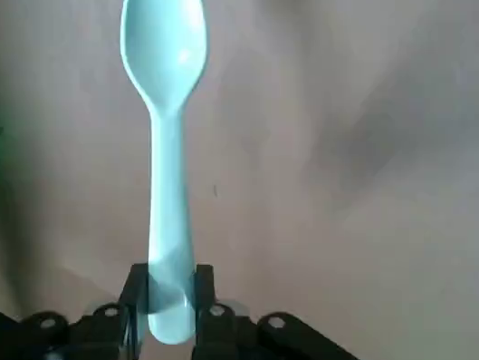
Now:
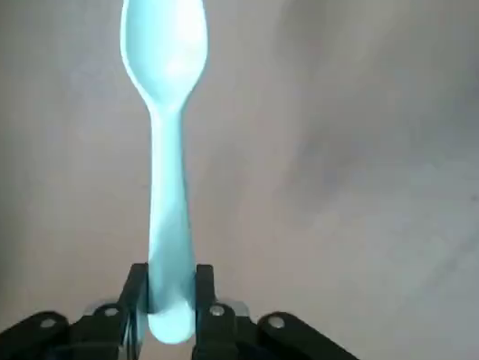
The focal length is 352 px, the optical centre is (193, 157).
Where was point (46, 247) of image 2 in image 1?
[76, 142]
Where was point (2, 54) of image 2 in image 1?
out of view
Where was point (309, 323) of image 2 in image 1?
[434, 243]
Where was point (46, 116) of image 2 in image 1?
out of view
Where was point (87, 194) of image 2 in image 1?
[102, 67]
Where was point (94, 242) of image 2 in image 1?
[125, 133]
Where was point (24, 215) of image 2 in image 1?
[45, 104]
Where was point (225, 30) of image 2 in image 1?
out of view
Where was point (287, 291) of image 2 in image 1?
[399, 195]
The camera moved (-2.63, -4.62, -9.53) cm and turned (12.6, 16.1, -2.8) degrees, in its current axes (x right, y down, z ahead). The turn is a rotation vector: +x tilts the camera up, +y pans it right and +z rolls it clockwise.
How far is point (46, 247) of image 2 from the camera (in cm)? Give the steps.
Match in image 1: (76, 142)
Lens distortion: small
Without the rotation = (76, 142) rotated by (-12.6, -16.1, 2.8) degrees = (-53, 215)
Shift in x = -53 - 46 = -99 px
Pixels from centre = -53 - 193 = -246 px
Depth = (focal length * move right - pixels from centre * move ahead) / shift = (352 * (-2.63) - (-246) * (-9.53)) / (-99) = (-925.76 - 2344.38) / (-99) = -3270.14 / (-99) = 33.0 cm
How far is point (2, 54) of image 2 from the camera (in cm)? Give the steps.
Match in image 1: out of view, so can't triangulate
Depth by eye: about 27.0 cm
